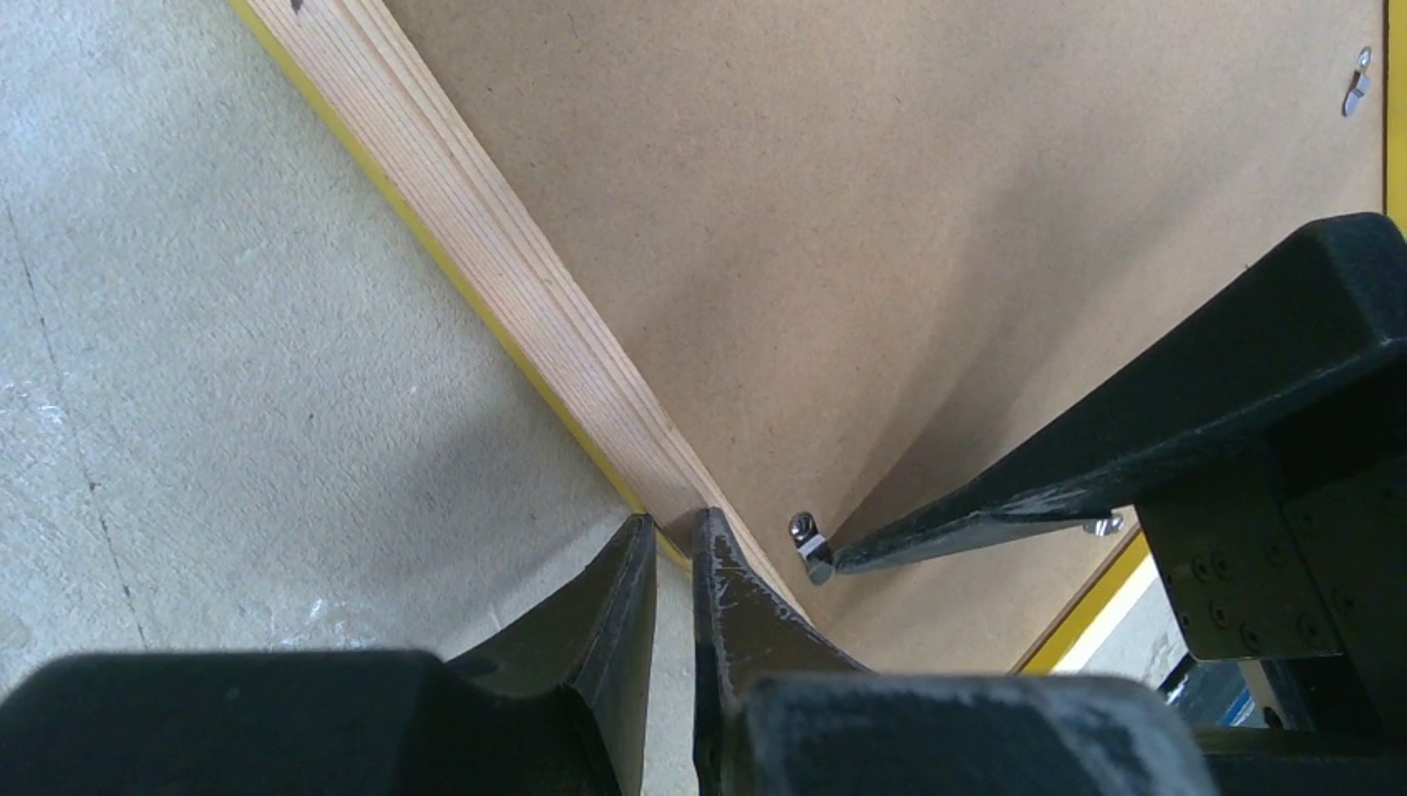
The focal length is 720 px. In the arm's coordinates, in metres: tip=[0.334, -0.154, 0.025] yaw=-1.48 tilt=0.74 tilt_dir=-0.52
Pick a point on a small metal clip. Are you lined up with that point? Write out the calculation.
Small metal clip: pixel (813, 548)
Where the gripper would land if lowered straight down: (648, 501)
Error right in the picture ≈ 0.042 m
Error up in the picture ≈ -0.019 m
Picture right, in the arm's axes = (cos(yaw), sin(yaw)) = (cos(-1.48), sin(-1.48)) = (0.091, -0.996)
Picture up, in the arm's axes = (-sin(yaw), cos(yaw)) = (0.996, 0.091)
Move = error right × picture right + error up × picture up = 0.042 × (0.091, -0.996) + (-0.019) × (0.996, 0.091) = (-0.015, -0.044) m
Target = tip + move = (0.334, -0.154) + (-0.015, -0.044) = (0.319, -0.198) m
Distance to move = √((-0.015)² + (-0.044)²) = 0.046 m
Lined up (within 0.02 m)? 0.046 ≥ 0.02, so no
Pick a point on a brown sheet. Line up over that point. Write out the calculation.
Brown sheet: pixel (891, 206)
Where the gripper would land if lowered straight down: (648, 501)
Error right in the picture ≈ 0.060 m
Error up in the picture ≈ 0.065 m
Picture right, in the arm's axes = (cos(yaw), sin(yaw)) = (cos(-1.48), sin(-1.48)) = (0.091, -0.996)
Picture up, in the arm's axes = (-sin(yaw), cos(yaw)) = (0.996, 0.091)
Move = error right × picture right + error up × picture up = 0.060 × (0.091, -0.996) + 0.065 × (0.996, 0.091) = (0.070, -0.054) m
Target = tip + move = (0.334, -0.154) + (0.070, -0.054) = (0.404, -0.208) m
Distance to move = √(0.070² + (-0.054)²) = 0.088 m
Lined up to begin with (within 0.02 m)? 0.088 ≥ 0.02, so no
